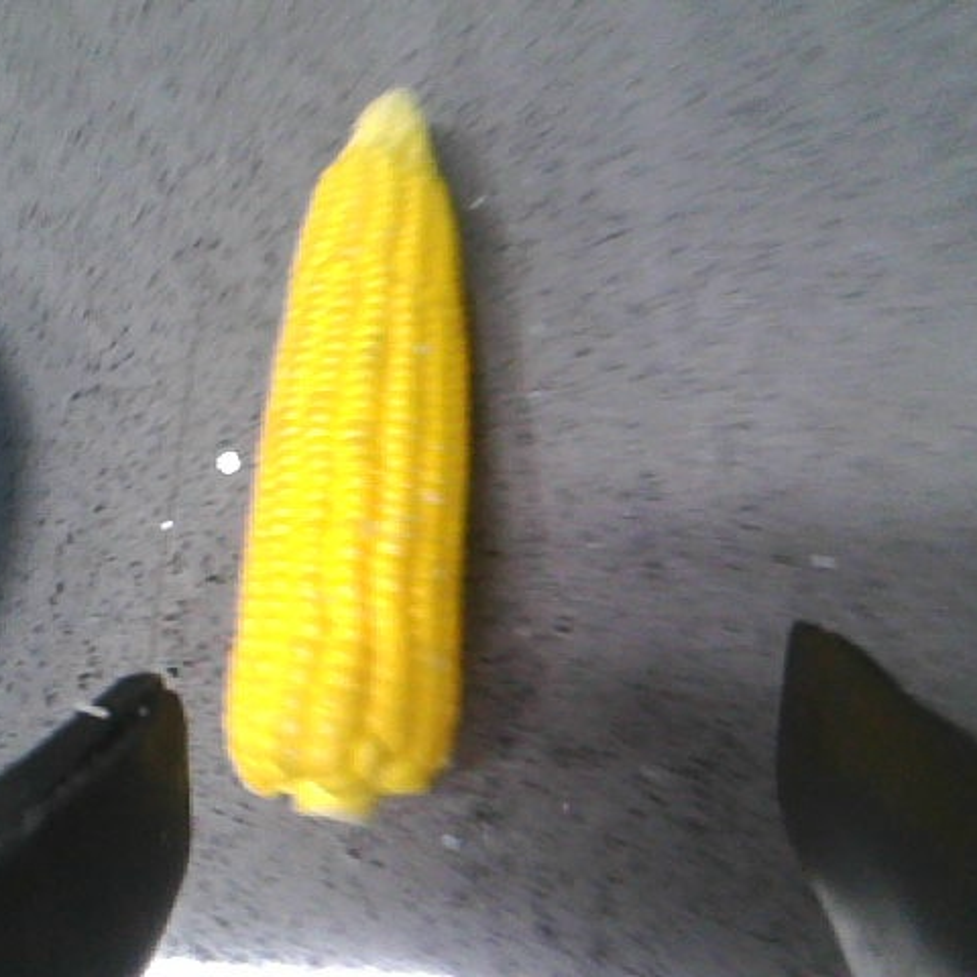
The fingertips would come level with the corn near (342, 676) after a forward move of 6.9 cm.
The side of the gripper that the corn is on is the left.
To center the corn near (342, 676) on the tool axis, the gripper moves 2.8 cm left and 3.5 cm down.
